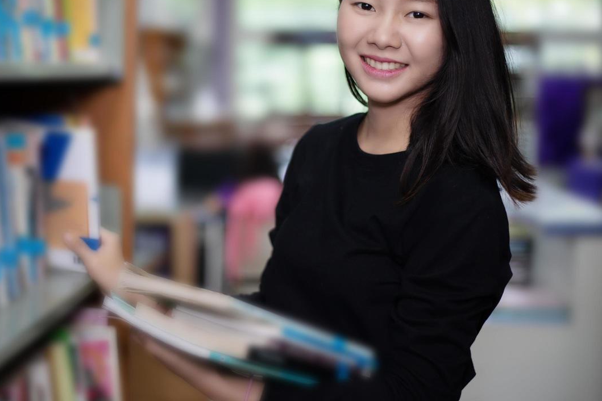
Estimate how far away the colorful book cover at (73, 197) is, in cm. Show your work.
Endpoints: (66, 125), (74, 270)
True span ≈ 31.5 cm
Apparent span = sqrt((74 - 66)^2 + (270 - 125)^2) = 145 px
Focal length ≈ 780 px
Distance = focal length * true span / apparent span = 780 * 31.5 / 145 = 169.4 cm
